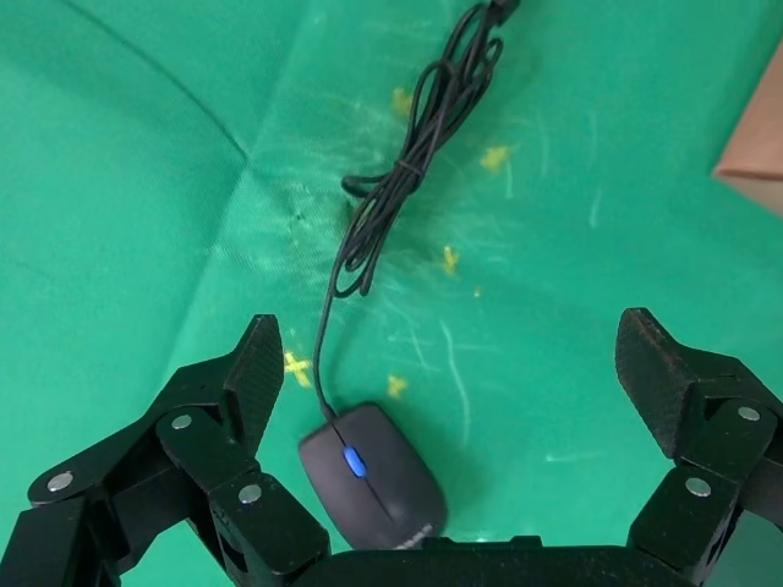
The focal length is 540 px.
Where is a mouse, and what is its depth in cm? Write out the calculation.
Pixel: (372, 478)
Edges: (328, 513), (417, 453)
Span in the image = √((417 - 328)² + (513 - 453)²) = 107 px
True span ≈ 6.1 cm
Distance from the camera = focal length × true span / span in the image = 540 × 6.1 / 107 = 30.8 cm
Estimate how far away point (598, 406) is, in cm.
35.5
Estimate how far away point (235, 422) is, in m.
0.113
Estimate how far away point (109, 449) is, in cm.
9.5
